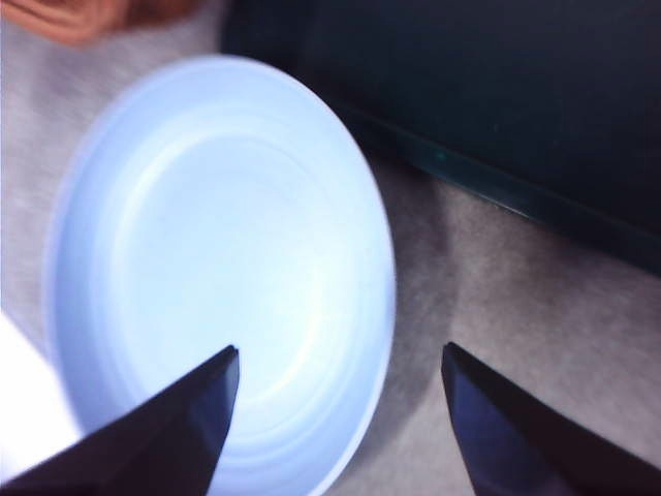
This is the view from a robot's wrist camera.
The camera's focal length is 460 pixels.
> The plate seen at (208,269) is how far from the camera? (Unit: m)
Close to 0.227 metres.
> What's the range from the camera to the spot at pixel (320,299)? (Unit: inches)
The camera is 7.7 inches from the spot at pixel (320,299).
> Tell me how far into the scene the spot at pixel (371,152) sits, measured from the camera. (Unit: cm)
Approximately 18.7 centimetres.
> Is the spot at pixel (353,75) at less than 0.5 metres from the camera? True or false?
True.
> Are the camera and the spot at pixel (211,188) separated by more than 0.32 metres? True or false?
False.
